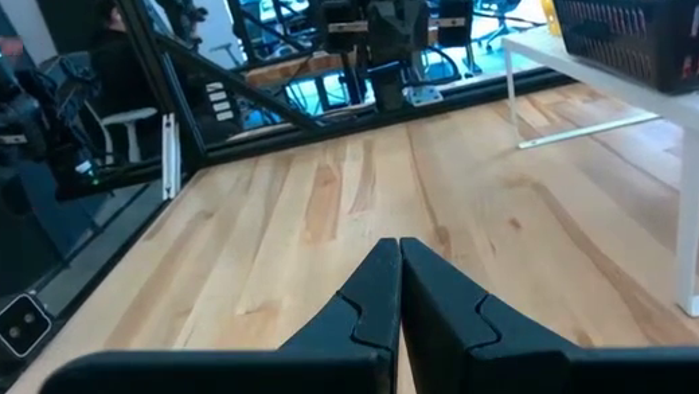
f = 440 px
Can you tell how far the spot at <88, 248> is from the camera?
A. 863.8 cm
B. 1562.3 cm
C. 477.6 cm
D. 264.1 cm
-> D
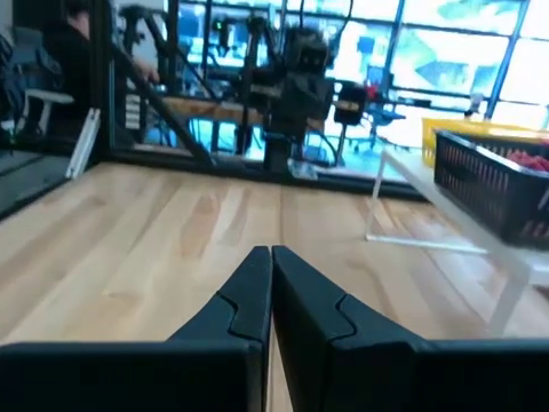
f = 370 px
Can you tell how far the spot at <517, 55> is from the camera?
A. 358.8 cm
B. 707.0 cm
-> A
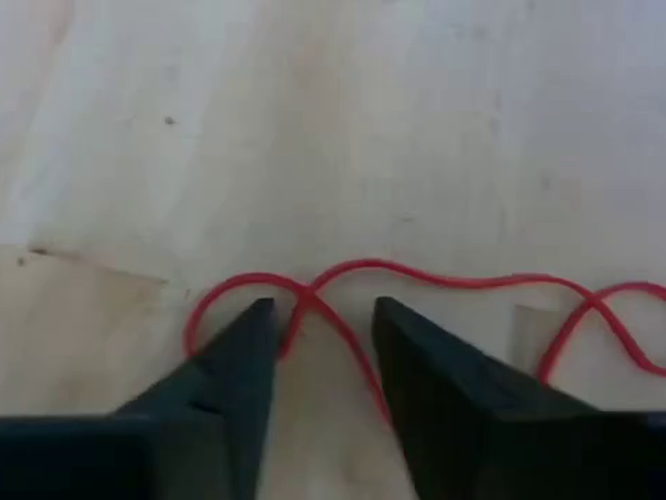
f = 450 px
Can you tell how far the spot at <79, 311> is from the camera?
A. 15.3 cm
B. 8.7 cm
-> B
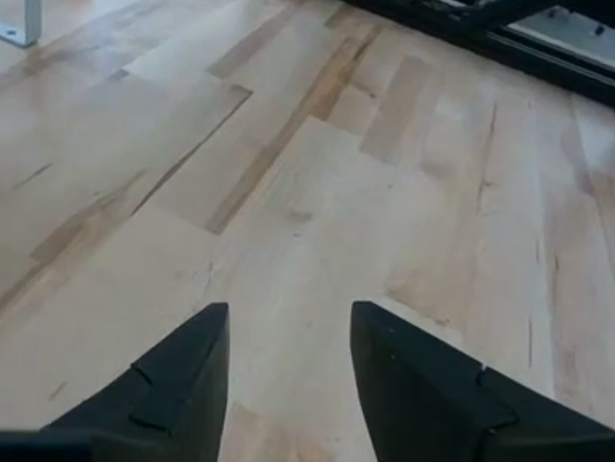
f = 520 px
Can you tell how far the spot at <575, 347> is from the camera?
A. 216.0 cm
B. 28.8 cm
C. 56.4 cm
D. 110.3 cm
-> B
